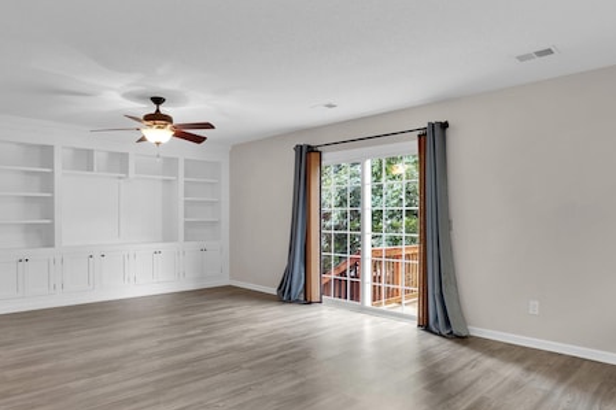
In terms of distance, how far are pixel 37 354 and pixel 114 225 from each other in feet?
10.7

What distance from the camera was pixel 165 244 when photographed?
703cm

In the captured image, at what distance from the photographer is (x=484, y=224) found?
4.53 metres

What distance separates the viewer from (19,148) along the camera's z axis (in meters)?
5.98

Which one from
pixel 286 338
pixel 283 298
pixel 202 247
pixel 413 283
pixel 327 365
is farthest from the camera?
pixel 202 247

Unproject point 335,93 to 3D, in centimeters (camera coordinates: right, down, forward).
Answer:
(29, -120, 456)

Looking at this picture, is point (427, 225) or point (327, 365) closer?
point (327, 365)

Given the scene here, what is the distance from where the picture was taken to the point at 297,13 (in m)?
2.78

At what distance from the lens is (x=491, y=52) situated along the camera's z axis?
11.4 ft

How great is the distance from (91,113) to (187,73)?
7.02ft

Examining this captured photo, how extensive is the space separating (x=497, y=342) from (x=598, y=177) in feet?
6.14

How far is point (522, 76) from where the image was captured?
4.06 m

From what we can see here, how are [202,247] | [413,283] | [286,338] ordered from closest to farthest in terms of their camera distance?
1. [286,338]
2. [413,283]
3. [202,247]

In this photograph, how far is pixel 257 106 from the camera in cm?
500

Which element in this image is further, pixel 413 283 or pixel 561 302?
pixel 413 283

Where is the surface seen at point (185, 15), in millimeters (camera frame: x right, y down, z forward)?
(-818, -1258, 2793)

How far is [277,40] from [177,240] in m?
4.94

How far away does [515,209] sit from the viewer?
433cm

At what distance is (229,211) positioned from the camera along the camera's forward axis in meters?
7.94

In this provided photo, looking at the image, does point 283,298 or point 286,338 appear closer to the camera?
point 286,338

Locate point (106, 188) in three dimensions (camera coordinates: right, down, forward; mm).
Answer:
(-3336, -264, 6722)

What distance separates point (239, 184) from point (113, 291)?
2845 millimetres

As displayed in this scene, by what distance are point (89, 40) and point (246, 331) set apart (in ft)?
10.6
